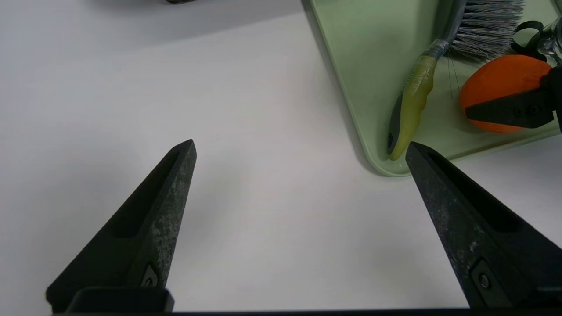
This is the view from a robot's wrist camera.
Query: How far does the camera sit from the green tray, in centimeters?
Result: Depth: 33.8 cm.
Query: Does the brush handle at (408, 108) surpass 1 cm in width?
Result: Yes
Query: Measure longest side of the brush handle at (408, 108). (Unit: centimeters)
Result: That's around 11.7 cm.
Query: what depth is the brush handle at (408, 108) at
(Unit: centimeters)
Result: Estimated at 28.5 cm.
